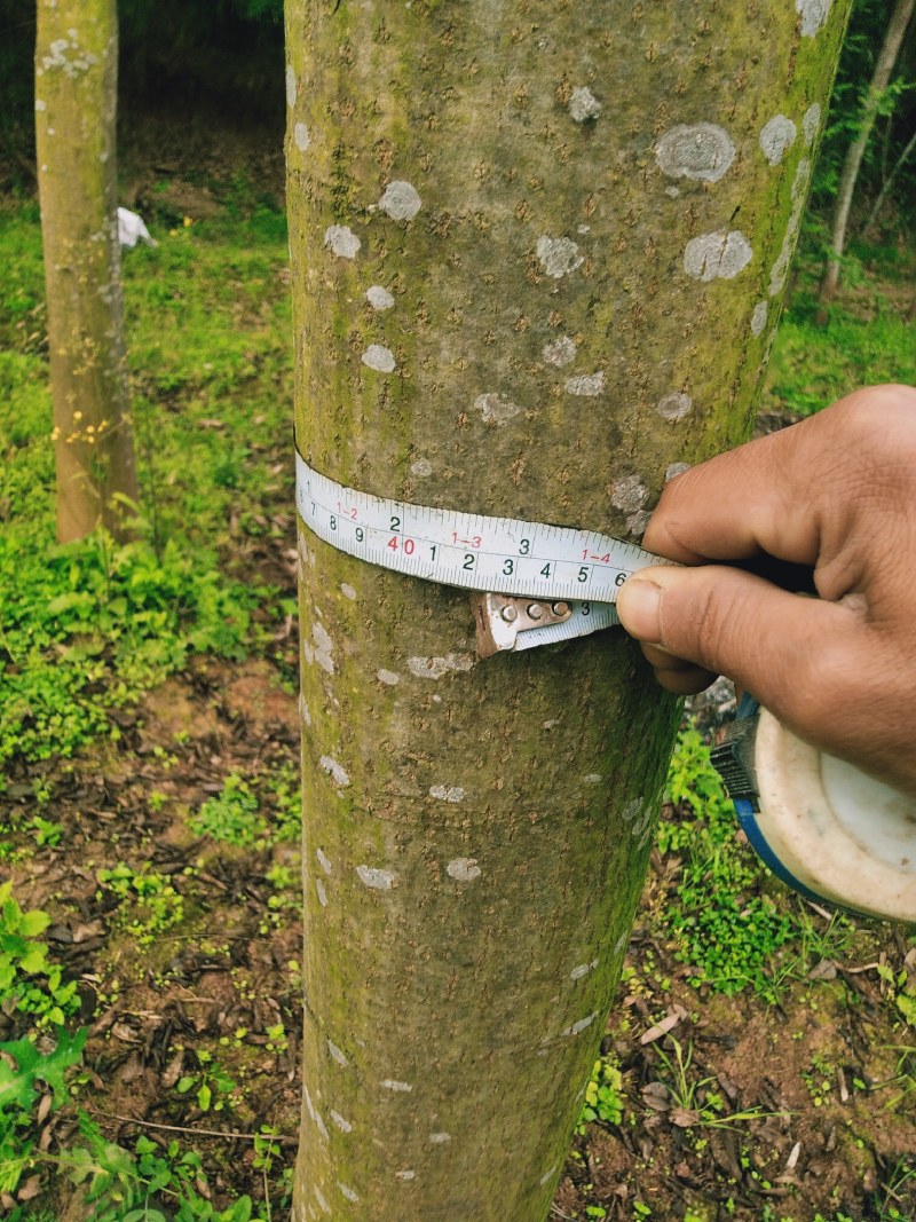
> Say the depth of the surface at (511, 187). Roughly is fine.
25 centimetres.
> Compared to the surface at (559, 527), how much farther from the lens is the surface at (371, 830)? Roughly is fine.
5 centimetres.
> Camera distance of the measuring tape near (479, 558)? Roughly is fine.
29 centimetres.
> In this picture, how far from the camera is the metal tape end clip? Roughly is fine.
30 centimetres.
> Let me check the distance from the metal tape end clip near (511, 619) to the measuring tape near (479, 558). Roughly is fine.
2 centimetres.
> How far into the scene is the surface at (389, 380), counting from the camera? Roughly is fine.
28 centimetres.
> How much distance lies between the surface at (559, 527) and the surface at (389, 380), point to point? Roughly is fine.
6 centimetres.
> Q: distance between the surface at (371, 830) and the surface at (511, 187)? Roughly is fine.
19 centimetres.
